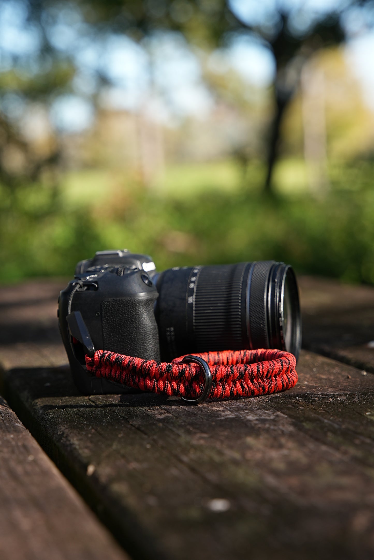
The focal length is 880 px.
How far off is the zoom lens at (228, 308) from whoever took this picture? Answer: 802 millimetres
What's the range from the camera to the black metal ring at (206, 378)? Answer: 703 millimetres
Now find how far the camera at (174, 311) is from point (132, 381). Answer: 97 millimetres
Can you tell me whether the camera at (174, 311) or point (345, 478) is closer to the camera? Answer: Point (345, 478)
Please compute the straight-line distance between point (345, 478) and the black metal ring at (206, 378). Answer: 156 millimetres
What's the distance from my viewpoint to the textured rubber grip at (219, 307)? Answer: 807 millimetres
